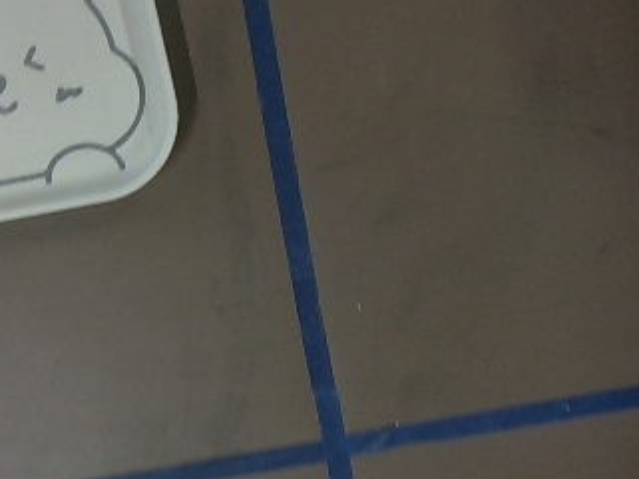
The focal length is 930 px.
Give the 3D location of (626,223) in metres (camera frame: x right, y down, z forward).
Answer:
(0.127, -0.007, 0.385)

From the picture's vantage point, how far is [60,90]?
14.41 inches

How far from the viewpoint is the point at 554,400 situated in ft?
1.292

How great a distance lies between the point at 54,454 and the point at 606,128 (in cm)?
26.5

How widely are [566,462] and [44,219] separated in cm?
24.1

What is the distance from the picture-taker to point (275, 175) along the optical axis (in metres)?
0.376

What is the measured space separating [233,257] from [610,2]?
0.601ft

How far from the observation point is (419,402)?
0.391m

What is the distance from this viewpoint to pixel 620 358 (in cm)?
39.3

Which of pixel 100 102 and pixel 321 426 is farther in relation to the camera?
pixel 321 426

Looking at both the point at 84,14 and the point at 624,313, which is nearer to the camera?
the point at 84,14

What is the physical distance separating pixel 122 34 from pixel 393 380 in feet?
0.588

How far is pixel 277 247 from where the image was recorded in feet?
1.247

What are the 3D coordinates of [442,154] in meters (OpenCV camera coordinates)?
(0.050, -0.035, 0.378)

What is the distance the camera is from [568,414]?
39.5cm

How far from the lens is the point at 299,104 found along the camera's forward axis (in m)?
0.373

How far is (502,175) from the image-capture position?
380 mm

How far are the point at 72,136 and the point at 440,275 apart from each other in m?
0.160

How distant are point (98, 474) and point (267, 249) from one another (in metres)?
0.119

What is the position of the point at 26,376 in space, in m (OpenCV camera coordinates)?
(-0.121, 0.057, 0.382)
